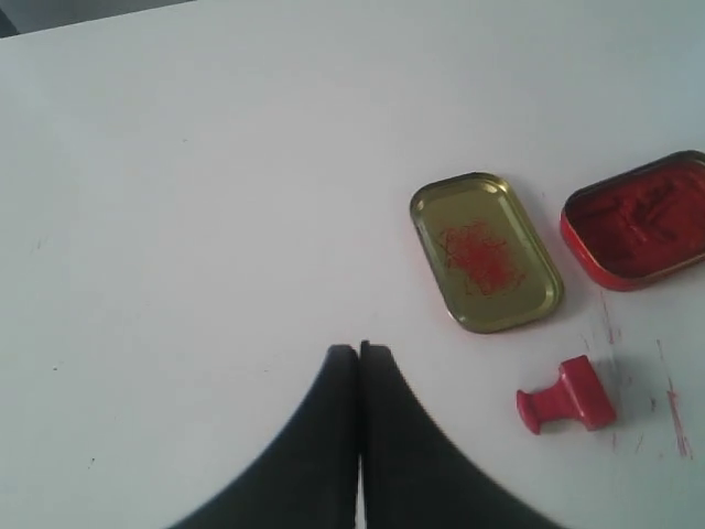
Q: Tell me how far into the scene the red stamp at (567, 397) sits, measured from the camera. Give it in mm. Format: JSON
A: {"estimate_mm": 345}
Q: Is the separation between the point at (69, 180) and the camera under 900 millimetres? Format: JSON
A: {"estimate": true}
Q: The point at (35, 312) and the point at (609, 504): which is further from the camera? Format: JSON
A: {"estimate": "point at (35, 312)"}
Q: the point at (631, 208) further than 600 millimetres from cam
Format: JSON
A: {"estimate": false}
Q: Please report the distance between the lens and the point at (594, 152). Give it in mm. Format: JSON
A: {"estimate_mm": 460}
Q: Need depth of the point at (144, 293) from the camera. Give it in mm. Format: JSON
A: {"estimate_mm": 432}
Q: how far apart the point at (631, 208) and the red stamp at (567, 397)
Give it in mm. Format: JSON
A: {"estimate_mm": 161}
